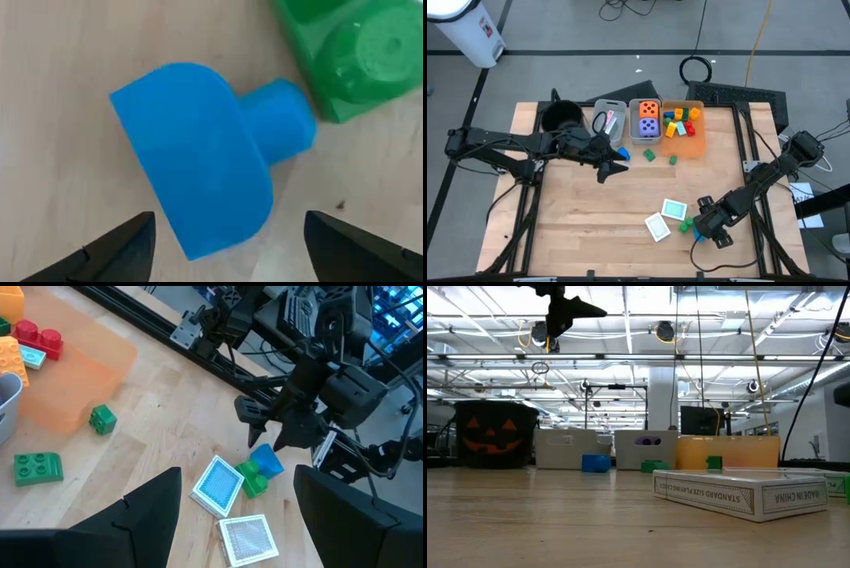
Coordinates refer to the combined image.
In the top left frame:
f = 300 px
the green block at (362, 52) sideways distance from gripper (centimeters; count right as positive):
+3
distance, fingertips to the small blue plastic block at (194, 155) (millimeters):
30
